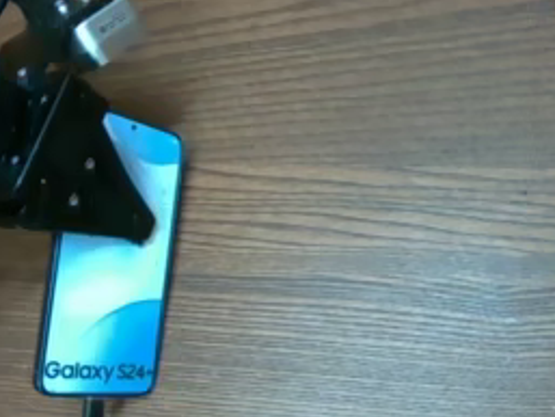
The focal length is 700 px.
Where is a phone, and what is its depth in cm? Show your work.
Position in the image: (111, 271)
Edges: (53, 251), (169, 265)
Size in the image = sqrt((169 - 53)^2 + (265 - 251)^2) = 117 px
Physical size: about 6.5 cm
Depth = focal length * physical size / size in the image = 700 * 6.5 / 117 = 38.9 cm
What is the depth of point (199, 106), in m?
0.461
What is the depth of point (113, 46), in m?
0.360
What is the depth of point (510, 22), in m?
0.448
